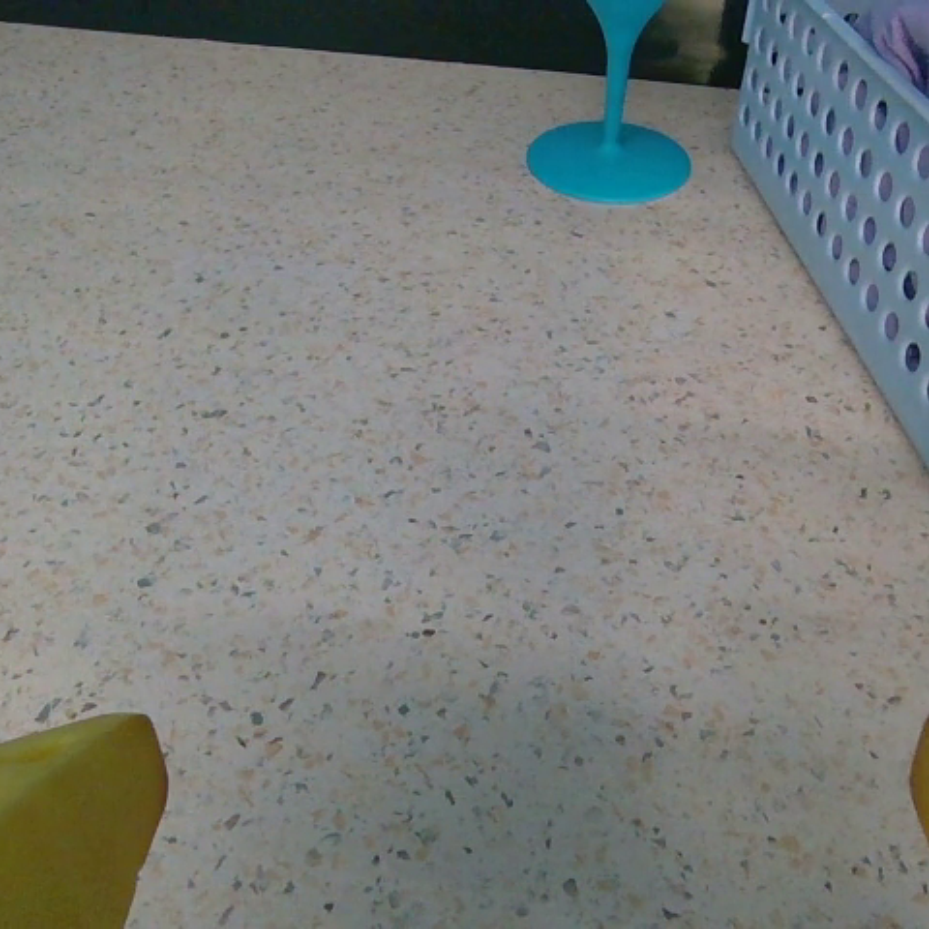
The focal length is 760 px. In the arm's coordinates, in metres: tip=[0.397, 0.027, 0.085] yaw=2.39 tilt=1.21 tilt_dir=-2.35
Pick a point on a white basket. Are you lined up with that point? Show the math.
White basket: pixel (899, 213)
Going straight down, the gripper lands at: (517, 907)
Gap right in the image ≈ 0.110 m
Gap up in the image ≈ 0.169 m
Image right, in the arm's axes = (cos(yaw), sin(yaw)) = (cos(2.39), sin(2.39)) = (-0.731, 0.683)
Image up, in the arm's axes = (-sin(yaw), cos(yaw)) = (-0.683, -0.731)
Move = gap right * image right + gap up * image up = 0.110 * (-0.731, 0.683) + 0.169 * (-0.683, -0.731) = (-0.196, -0.048) m
Target = tip + move = (0.397, 0.027) + (-0.196, -0.048) = (0.201, -0.021) m
Distance to move = sqrt((-0.196)^2 + (-0.048)^2) = 0.202 m
Lined up (within 0.02 m)? 0.202 >= 0.02, so no
